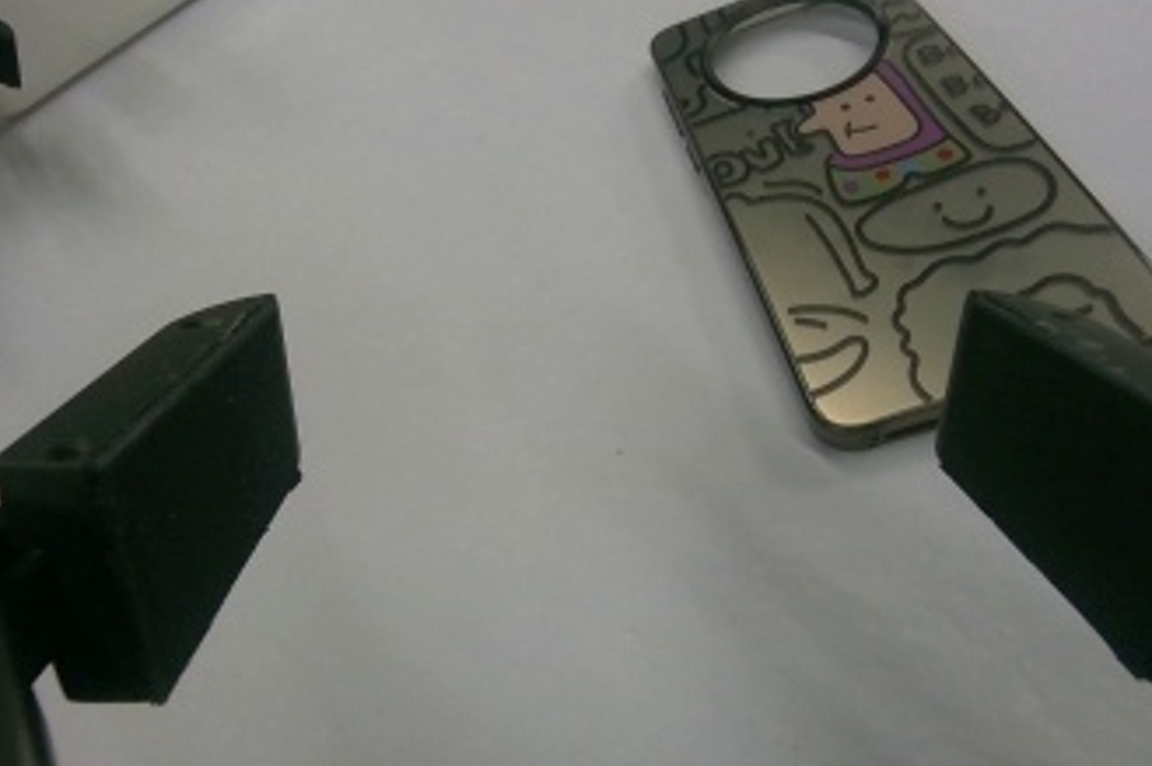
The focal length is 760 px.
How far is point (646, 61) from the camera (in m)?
0.269
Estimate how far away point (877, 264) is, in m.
0.180
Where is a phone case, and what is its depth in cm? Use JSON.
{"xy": [901, 197], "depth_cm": 18.9}
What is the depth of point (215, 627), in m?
0.190
